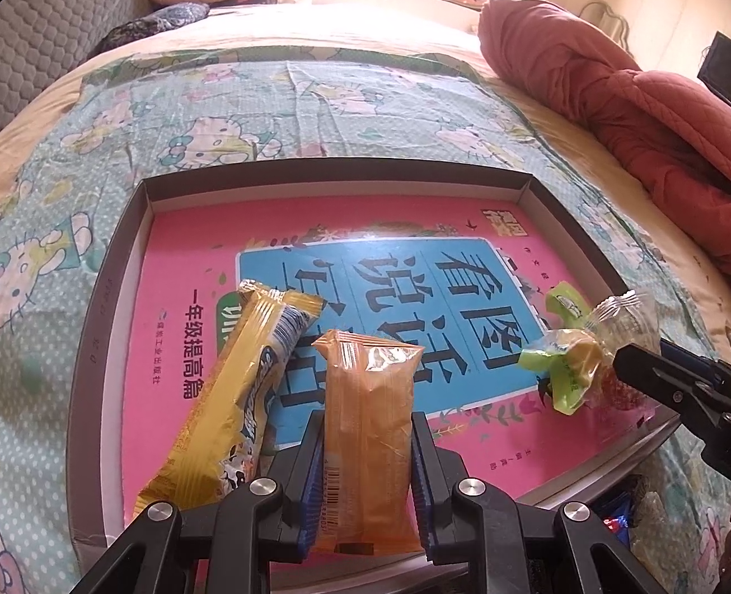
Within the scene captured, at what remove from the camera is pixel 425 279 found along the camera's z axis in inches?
7.72

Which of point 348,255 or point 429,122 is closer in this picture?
point 348,255

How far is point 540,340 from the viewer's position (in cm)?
15.8

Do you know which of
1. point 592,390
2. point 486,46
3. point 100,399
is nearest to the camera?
point 100,399

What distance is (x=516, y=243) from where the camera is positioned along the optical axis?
0.239 metres

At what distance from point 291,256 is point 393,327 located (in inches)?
2.76

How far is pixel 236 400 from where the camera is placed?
0.102 meters

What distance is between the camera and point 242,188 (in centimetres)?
20.9

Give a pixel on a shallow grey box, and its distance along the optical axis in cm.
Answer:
(116,261), 14.3 cm

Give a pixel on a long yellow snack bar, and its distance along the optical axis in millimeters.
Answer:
(233, 396), 102 millimeters

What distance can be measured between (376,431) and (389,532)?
34 millimetres

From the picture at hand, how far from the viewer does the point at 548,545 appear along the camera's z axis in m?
0.054

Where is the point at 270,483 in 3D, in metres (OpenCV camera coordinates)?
(-0.024, 0.045, 0.074)

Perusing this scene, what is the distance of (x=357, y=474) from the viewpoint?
0.093m

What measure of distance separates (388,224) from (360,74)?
0.354 metres

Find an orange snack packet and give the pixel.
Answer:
(370,425)

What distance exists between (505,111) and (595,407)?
0.487m

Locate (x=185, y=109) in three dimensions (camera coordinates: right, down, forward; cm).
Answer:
(-19.8, -21.3, 30.5)

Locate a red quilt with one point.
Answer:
(658, 134)

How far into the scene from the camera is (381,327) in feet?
0.555

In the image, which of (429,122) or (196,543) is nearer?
(196,543)
